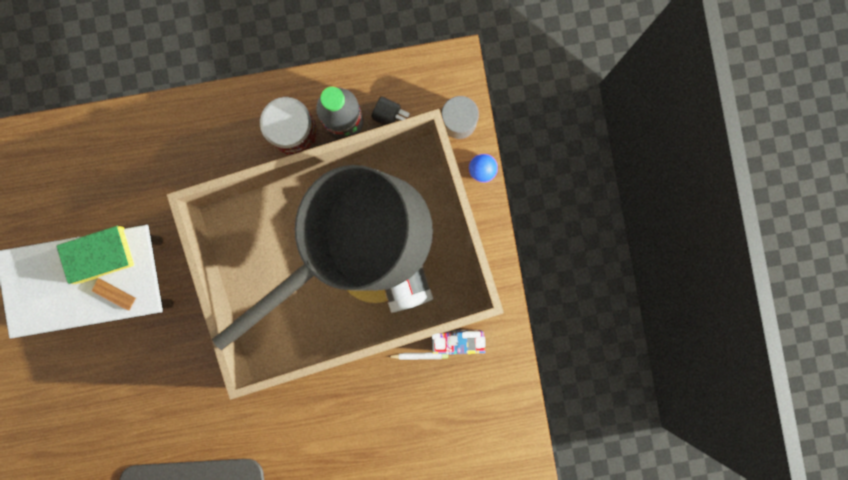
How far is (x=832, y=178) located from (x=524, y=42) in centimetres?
76.1

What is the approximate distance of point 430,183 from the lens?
1820 mm

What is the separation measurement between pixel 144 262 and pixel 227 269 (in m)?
0.182

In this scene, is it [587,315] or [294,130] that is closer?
[294,130]

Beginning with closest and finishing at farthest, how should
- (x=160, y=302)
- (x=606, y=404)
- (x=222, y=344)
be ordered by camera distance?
1. (x=222, y=344)
2. (x=160, y=302)
3. (x=606, y=404)

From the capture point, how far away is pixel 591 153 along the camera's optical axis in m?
2.666

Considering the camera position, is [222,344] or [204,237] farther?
[204,237]

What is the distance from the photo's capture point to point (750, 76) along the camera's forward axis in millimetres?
2672

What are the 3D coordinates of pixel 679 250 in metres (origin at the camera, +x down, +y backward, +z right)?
(0.019, -2.141, 0.464)

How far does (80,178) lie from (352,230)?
45.6 centimetres

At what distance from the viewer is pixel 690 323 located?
2.157 metres

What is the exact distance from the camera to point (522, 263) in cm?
265.8

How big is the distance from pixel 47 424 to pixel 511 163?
124.2 centimetres

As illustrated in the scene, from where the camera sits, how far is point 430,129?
5.789ft

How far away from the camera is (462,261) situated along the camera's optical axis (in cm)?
181.5

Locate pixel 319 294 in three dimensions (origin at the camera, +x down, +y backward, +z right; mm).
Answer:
(84, -1814, -161)

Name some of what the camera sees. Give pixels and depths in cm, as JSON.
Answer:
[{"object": "pencil", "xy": [419, 356], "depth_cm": 180.6}, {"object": "pot", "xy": [350, 239], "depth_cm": 169.4}]

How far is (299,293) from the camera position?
5.952 ft
